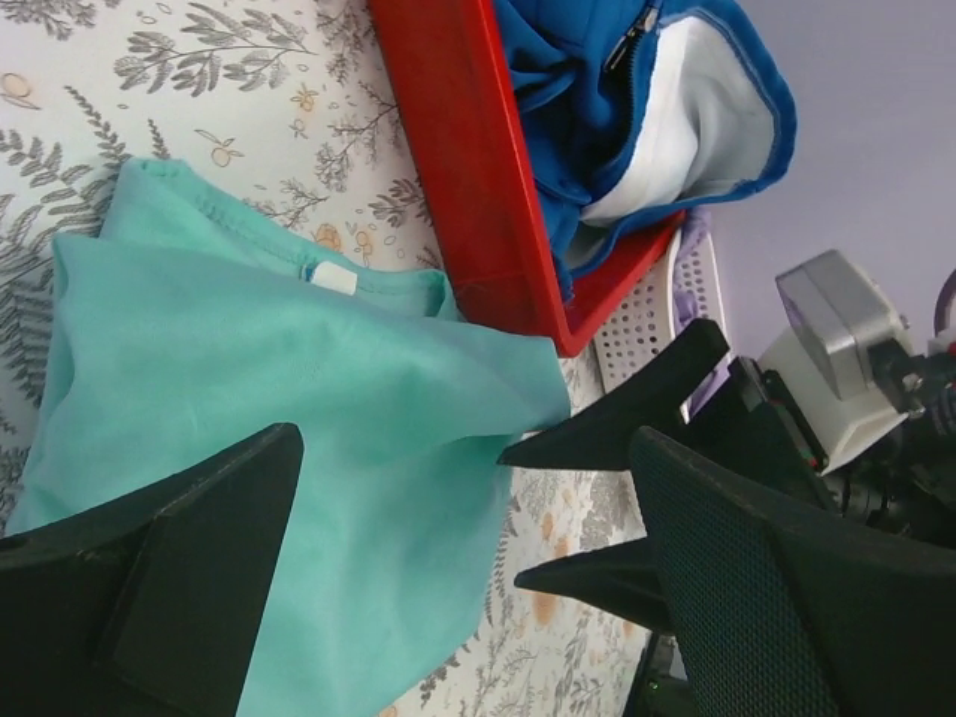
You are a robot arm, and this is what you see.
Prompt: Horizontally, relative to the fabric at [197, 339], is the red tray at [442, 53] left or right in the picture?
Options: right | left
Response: right

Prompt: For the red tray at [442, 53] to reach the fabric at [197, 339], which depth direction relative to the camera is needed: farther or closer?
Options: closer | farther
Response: closer

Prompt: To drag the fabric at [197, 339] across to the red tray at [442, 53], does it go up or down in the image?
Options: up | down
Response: up

